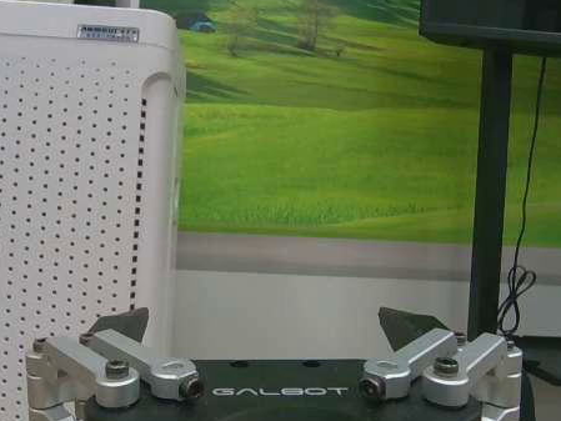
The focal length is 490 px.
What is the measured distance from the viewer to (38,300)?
1.753ft

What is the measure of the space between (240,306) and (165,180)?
1.797 feet

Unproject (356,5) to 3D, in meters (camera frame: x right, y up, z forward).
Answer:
(0.167, 0.454, 1.090)

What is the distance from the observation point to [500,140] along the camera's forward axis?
0.986 m

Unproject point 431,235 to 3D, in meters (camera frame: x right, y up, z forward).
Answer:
(0.334, -0.055, 1.123)

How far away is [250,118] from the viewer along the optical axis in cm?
107.0

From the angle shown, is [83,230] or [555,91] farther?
[555,91]

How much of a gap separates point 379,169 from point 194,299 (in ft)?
1.640

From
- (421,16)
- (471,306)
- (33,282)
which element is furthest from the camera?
(471,306)

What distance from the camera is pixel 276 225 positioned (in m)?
1.083

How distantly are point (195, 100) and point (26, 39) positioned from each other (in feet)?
1.748

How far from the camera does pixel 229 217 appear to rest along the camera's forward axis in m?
1.071

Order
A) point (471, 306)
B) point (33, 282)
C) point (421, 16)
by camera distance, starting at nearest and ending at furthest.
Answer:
point (33, 282) → point (421, 16) → point (471, 306)

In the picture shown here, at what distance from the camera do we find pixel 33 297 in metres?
0.534

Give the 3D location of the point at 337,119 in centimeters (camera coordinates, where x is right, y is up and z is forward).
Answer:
(12.4, 20.2, 109.2)

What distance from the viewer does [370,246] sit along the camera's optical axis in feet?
3.635

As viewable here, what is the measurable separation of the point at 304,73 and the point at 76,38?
24.38 inches

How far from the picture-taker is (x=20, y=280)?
532mm

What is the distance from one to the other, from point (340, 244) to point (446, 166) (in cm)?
29.5

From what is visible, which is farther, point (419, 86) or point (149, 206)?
point (419, 86)

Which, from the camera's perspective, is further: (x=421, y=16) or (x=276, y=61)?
(x=276, y=61)

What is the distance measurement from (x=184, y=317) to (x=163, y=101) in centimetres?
62.0

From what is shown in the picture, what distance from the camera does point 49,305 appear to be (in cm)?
53.6
